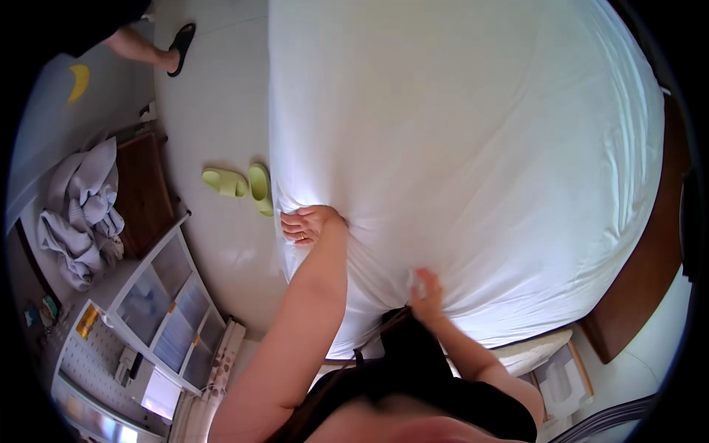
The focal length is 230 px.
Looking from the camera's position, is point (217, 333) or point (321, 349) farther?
point (217, 333)

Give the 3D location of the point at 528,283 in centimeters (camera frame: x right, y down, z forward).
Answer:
(60.7, 18.9, 57.5)

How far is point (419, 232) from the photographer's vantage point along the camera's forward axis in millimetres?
465

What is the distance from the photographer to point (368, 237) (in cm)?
49.2

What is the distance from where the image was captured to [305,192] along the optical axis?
1.439ft

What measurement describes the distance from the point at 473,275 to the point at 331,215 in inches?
16.10

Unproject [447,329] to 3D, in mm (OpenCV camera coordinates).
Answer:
(222, 232, 446)

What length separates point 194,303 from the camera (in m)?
1.136

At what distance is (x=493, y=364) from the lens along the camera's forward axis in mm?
348

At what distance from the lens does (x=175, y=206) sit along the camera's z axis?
99.6 cm

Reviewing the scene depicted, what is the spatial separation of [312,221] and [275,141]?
193 millimetres

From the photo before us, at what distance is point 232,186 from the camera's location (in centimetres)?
94.1

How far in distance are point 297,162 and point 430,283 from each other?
394 millimetres

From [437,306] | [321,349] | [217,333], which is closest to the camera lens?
[321,349]

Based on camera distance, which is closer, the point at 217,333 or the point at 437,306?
the point at 437,306

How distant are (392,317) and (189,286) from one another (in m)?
1.199

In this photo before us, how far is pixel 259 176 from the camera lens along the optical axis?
3.096 feet

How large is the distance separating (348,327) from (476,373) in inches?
16.89

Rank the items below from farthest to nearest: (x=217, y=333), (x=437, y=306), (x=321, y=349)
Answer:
(x=217, y=333) → (x=437, y=306) → (x=321, y=349)

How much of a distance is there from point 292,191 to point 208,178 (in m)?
0.753

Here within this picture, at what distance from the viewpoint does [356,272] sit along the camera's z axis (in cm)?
55.4

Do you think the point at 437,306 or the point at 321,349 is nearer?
the point at 321,349

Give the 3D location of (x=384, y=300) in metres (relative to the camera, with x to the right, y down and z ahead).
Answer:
(0.100, 0.212, 0.632)
